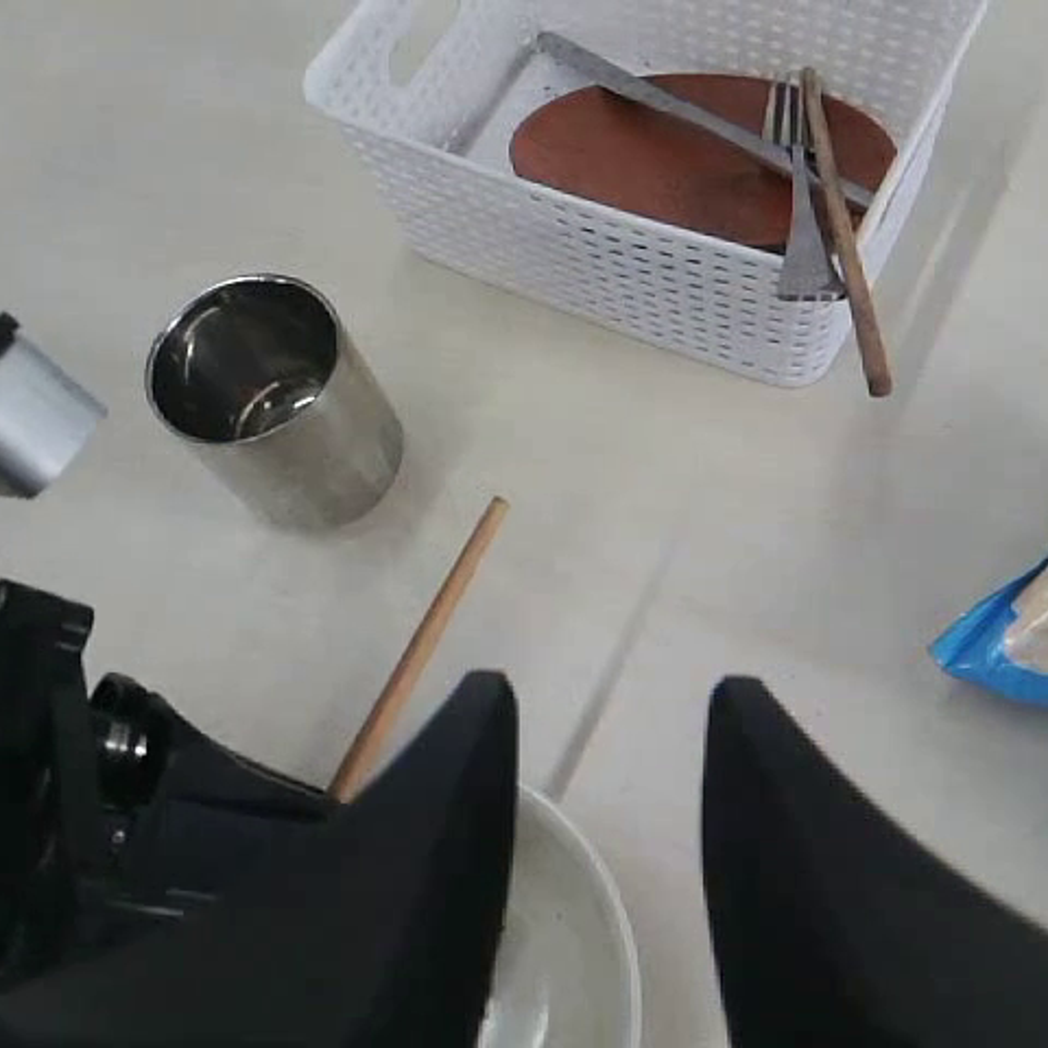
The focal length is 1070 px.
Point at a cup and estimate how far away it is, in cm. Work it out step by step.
Position in the image: (258, 376)
Edges: (187, 305), (381, 494)
Span in pixels = sqrt((381 - 187)^2 + (494 - 305)^2) = 271 px
Physical span ≈ 9.4 cm
Depth = focal length * physical span / span in pixels = 1070 * 9.4 / 271 = 37.1 cm
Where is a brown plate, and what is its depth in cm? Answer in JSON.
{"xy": [597, 147], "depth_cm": 43.6}
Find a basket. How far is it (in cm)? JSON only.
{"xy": [688, 293], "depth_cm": 37.7}
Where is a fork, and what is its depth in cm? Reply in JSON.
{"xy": [811, 278], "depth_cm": 30.5}
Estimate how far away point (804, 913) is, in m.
0.073
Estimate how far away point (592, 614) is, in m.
0.385
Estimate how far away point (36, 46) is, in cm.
57.2
